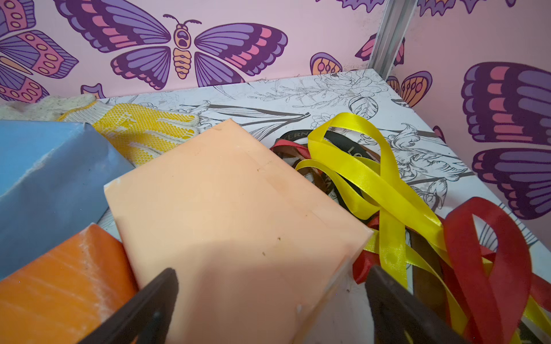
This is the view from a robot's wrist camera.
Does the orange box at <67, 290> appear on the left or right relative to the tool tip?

left

